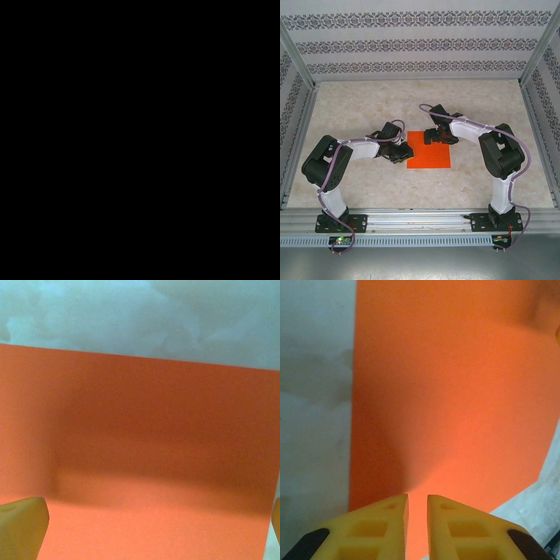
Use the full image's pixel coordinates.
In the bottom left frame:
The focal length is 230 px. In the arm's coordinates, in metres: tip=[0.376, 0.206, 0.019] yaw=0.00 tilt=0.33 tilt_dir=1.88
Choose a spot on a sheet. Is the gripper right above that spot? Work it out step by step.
Sheet: at (147, 426)
Spot straight below the gripper: (163, 496)
Error right in the image ≈ -0.007 m
Error up in the image ≈ 0.033 m
Image right, in the arm's axes = (cos(yaw), sin(yaw)) = (cos(0.00), sin(0.00)) = (1.000, 0.000)
Image up, in the arm's axes = (-sin(yaw), cos(yaw)) = (0.000, 1.000)
Move = error right * image right + error up * image up = -0.007 * (1.000, 0.000) + 0.033 * (0.000, 1.000) = (-0.007, 0.033) m
Target = tip + move = (0.376, 0.206) + (-0.007, 0.033) = (0.369, 0.239) m
Length of the move = sqrt((-0.007)^2 + 0.033^2) = 0.034 m
Lined up (within 0.02 m)? 0.034 >= 0.02, so no
